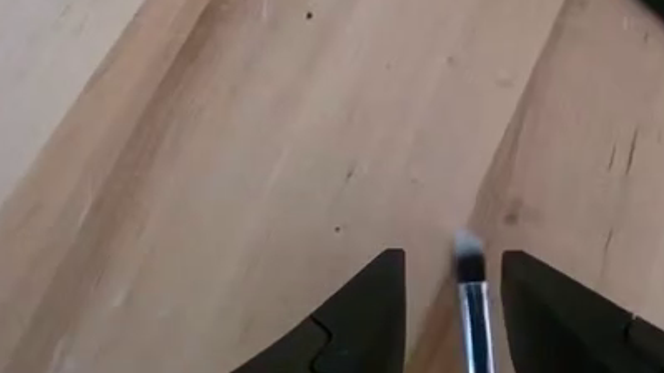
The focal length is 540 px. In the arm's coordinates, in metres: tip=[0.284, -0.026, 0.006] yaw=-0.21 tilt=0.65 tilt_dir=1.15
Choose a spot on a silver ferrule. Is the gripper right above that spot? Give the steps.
Silver ferrule: pixel (475, 288)
Spot straight below the gripper: (443, 285)
Offset right in the picture ≈ 0.007 m
Offset up in the picture ≈ 0.000 m
Picture right, in the arm's axes = (cos(yaw), sin(yaw)) = (cos(-0.21), sin(-0.21)) = (0.978, -0.208)
Picture up, in the arm's axes = (-sin(yaw), cos(yaw)) = (0.208, 0.978)
Move = offset right · picture right + offset up · picture up = 0.007 · (0.978, -0.208) + 0.000 · (0.208, 0.978) = (0.007, -0.001) m
Goal = tip + move = (0.284, -0.026) + (0.007, -0.001) = (0.291, -0.027) m
Length of the move = √(0.007² + (-0.001)²) = 0.007 m
Lined up (within 0.02 m)? 0.007 < 0.02, so yes
